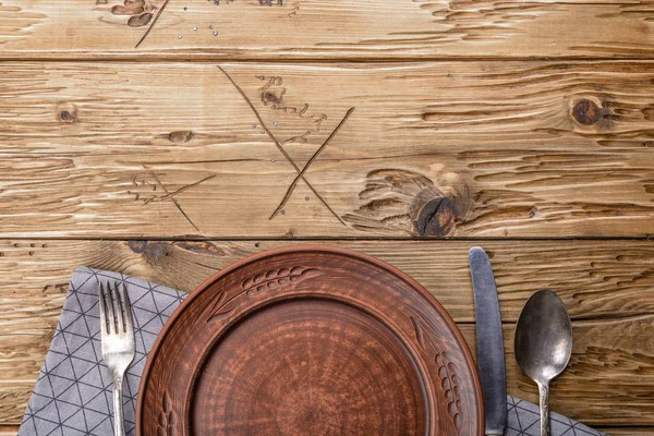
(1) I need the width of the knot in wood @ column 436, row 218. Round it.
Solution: 3 centimetres
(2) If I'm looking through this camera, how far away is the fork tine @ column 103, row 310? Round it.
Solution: 64 centimetres
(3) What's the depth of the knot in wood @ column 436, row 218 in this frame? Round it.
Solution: 68 centimetres
